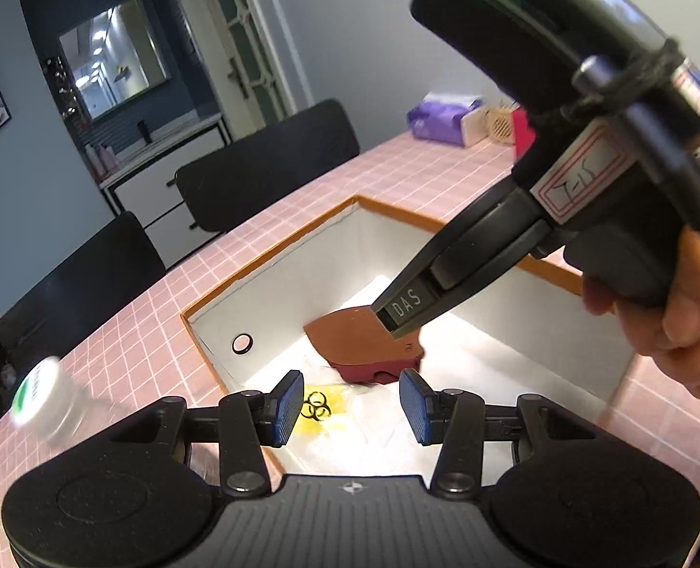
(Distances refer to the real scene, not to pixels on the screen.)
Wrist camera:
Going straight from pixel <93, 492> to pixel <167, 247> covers 207 cm.
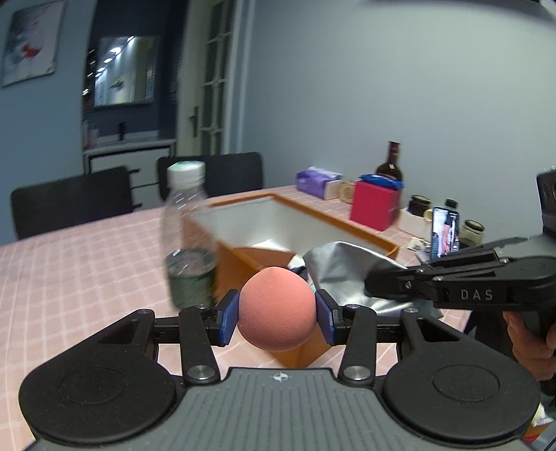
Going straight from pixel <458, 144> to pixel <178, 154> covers 193 cm.
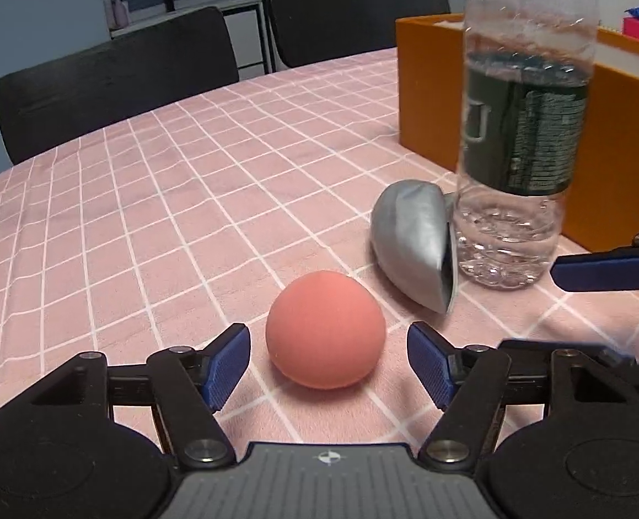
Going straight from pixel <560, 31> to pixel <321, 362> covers 16 cm.
